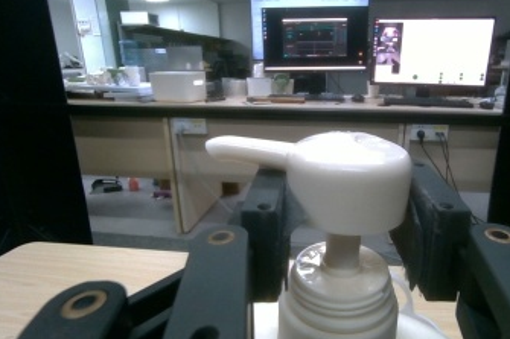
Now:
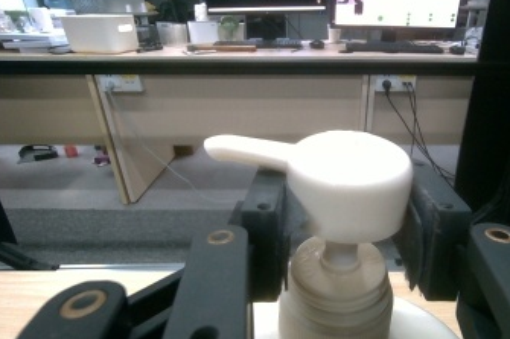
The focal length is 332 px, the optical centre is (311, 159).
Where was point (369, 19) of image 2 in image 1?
[405, 77]
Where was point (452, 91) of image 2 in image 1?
[482, 142]
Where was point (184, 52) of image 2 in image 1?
[244, 102]
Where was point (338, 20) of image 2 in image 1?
[377, 78]
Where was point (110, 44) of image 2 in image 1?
[185, 95]
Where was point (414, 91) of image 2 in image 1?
[446, 141]
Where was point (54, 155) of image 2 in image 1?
[119, 189]
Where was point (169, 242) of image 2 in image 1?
hidden
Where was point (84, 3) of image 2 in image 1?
[153, 62]
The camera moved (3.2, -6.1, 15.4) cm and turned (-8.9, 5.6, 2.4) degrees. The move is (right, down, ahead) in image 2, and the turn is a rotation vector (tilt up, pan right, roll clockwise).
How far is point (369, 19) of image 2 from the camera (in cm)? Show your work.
In image 1: (405, 77)
Lens distortion: small
Without the rotation = (405, 77) rotated by (8.9, -5.6, -2.4) degrees = (370, 19)
Parallax in x = 370 - 369 = 1 px, too small to triangulate
Depth by eye: about 157.1 cm
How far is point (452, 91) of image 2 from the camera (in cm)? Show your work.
In image 1: (482, 142)
Lens distortion: small
Without the rotation = (482, 142) rotated by (8.9, -5.6, -2.4) degrees = (444, 85)
Parallax in x = 444 - 452 = -8 px, too small to triangulate
Depth by eye: about 145.2 cm
